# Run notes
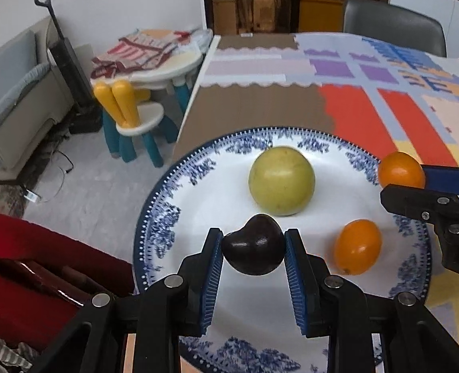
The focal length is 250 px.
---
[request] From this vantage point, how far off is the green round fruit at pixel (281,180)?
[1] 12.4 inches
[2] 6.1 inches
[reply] 2
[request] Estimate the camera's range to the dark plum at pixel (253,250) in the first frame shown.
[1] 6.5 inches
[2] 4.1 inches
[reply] 2
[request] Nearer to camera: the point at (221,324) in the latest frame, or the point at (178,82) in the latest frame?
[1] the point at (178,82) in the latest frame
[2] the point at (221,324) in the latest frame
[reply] 2
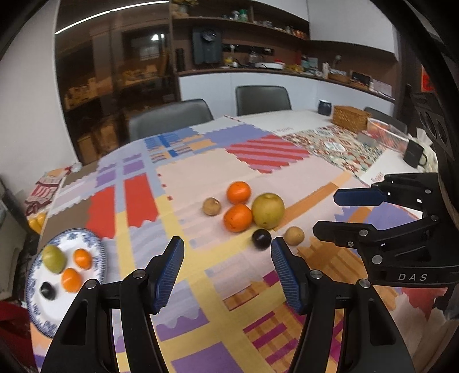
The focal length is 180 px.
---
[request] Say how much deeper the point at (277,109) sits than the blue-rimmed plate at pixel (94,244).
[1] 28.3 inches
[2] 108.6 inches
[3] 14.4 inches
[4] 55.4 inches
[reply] 1
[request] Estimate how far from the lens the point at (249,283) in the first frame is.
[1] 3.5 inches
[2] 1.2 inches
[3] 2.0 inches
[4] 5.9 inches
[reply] 4
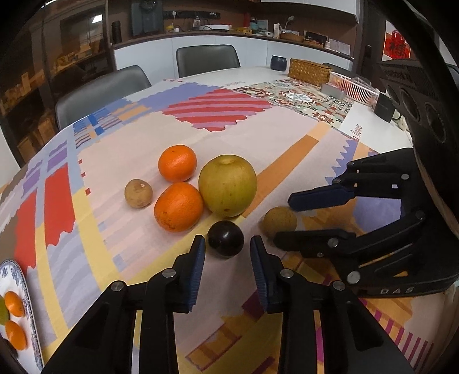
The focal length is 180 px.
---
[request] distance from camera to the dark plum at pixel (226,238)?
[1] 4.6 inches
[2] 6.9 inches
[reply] 1
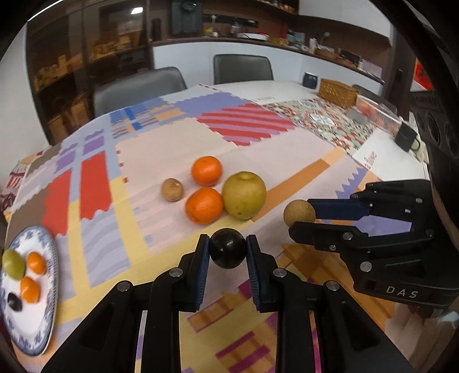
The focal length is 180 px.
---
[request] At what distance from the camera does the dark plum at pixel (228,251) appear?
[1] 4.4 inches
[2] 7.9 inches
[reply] 1
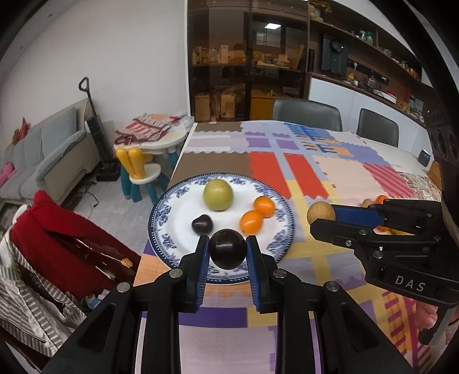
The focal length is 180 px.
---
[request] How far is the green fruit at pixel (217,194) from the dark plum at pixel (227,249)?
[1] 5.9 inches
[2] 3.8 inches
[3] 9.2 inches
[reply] 1
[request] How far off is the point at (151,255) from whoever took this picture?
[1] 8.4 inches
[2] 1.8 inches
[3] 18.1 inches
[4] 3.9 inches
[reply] 1
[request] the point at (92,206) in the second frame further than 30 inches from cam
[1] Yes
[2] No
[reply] 2
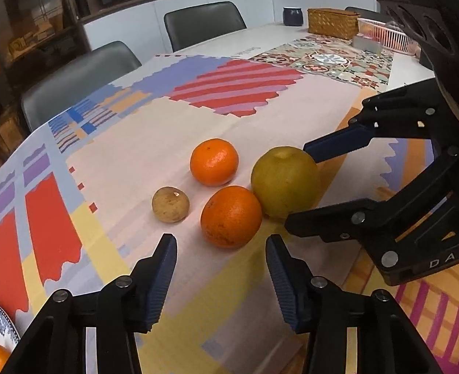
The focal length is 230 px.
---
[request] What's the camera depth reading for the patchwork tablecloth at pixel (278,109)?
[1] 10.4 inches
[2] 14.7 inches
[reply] 1
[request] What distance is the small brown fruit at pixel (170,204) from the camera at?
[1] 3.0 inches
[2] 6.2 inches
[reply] 2
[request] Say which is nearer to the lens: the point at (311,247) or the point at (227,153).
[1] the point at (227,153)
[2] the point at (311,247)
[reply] 2
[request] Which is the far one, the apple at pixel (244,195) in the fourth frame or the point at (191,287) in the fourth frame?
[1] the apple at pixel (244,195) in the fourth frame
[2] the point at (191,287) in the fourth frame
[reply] 1
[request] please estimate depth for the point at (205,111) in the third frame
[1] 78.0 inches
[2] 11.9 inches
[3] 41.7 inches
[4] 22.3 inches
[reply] 2
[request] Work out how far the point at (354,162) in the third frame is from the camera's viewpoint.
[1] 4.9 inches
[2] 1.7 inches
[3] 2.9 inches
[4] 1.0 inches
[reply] 1
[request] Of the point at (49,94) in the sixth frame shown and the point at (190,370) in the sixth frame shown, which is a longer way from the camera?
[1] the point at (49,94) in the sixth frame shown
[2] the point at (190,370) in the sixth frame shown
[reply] 1
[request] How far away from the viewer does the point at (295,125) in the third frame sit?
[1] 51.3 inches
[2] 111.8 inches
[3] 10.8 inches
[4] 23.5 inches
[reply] 3
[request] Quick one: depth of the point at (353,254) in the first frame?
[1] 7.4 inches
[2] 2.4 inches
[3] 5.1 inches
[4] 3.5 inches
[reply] 3
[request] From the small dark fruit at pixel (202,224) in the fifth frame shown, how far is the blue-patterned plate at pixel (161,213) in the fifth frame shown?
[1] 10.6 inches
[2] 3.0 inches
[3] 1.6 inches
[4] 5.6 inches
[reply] 2
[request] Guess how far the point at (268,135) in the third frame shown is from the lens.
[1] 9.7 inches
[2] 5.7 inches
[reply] 1
